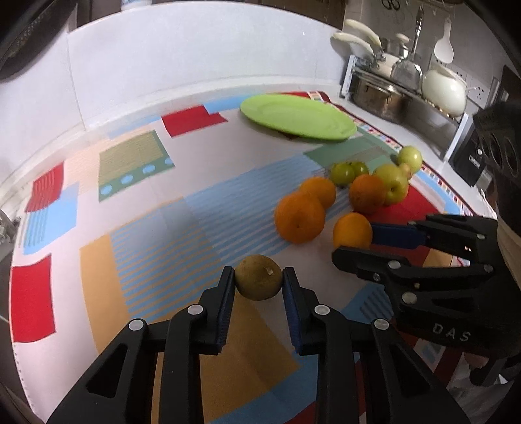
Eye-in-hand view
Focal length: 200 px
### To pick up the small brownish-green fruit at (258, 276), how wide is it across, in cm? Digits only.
2.7

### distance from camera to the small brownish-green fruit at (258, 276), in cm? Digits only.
10.4

